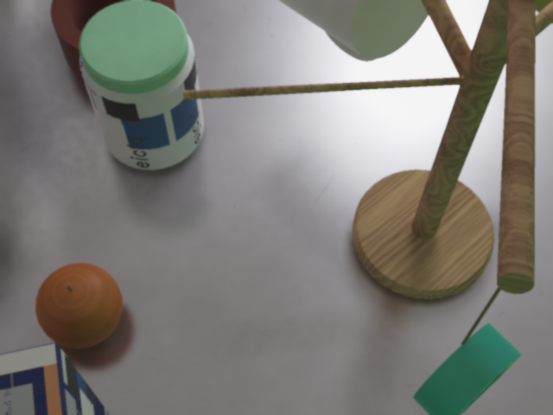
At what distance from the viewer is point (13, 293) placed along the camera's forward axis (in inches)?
24.23

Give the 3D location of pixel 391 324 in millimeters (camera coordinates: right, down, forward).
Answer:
(88, 89, 605)

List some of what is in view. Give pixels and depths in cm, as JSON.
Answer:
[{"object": "jar", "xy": [142, 83], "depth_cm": 56.5}]

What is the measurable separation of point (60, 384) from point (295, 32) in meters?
0.428

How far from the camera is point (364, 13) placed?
0.514 metres

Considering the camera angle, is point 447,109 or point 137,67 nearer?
point 137,67

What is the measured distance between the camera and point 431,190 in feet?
1.843

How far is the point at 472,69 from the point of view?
1.454ft

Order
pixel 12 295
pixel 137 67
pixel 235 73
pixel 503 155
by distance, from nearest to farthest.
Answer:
1. pixel 503 155
2. pixel 137 67
3. pixel 12 295
4. pixel 235 73

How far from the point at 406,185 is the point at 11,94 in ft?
1.166

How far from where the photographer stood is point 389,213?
634 mm

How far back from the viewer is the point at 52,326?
55.5cm

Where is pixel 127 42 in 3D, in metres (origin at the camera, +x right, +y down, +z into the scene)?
(-0.109, -0.120, 0.580)

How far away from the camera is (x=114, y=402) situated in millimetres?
576

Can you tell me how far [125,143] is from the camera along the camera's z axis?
0.631 metres

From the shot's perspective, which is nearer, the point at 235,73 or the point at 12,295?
the point at 12,295

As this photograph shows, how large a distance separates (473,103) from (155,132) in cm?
25.8

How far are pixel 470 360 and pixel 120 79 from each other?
33.7cm
